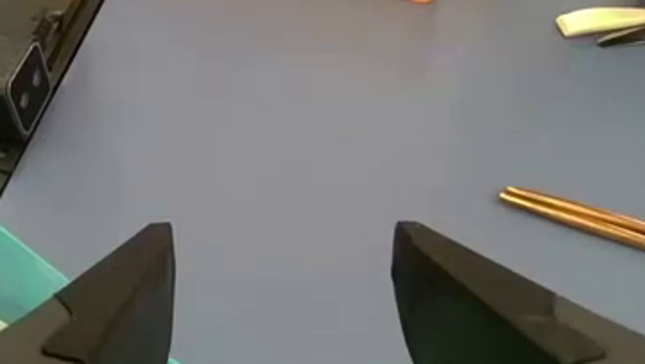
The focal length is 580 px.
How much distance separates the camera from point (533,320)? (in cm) 7.3
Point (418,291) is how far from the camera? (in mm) 97
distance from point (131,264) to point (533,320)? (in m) 0.054
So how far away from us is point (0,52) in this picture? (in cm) 29.2
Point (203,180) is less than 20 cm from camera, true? no
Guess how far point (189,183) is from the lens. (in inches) 13.5
